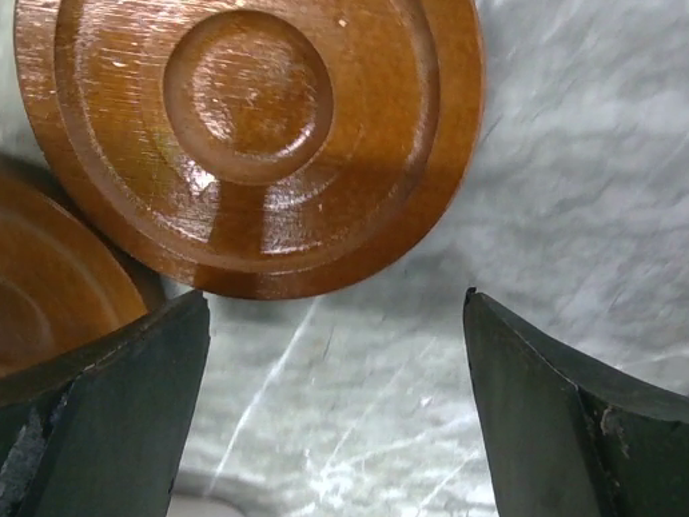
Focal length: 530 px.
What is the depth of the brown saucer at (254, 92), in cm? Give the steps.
Physical span ~ 11.0 cm
Opposite edges: (27, 108), (481, 108)
Span in the image = 481 - 27 = 454 px
Distance = focal length * physical span / span in the image = 530 * 11.0 / 454 = 12.8 cm
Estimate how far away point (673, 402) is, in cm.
7.4
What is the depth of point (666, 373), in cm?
16.3
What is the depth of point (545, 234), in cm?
14.5
